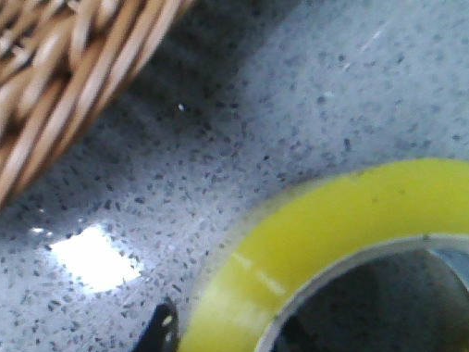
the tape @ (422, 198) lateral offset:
41 mm to the right.
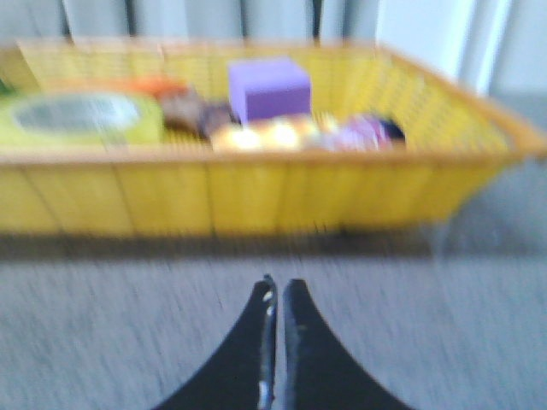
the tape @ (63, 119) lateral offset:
161 mm to the left.
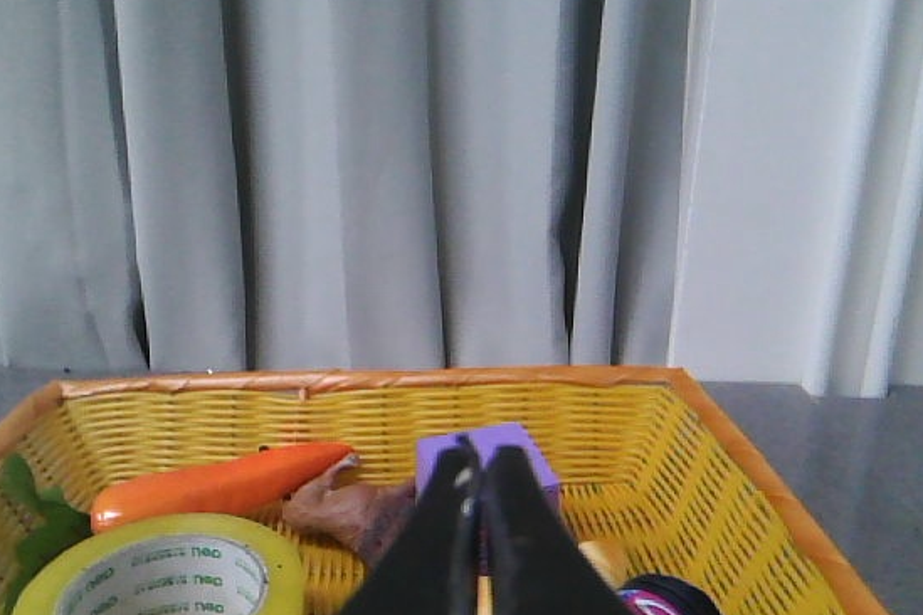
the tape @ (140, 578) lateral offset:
150 mm to the left.
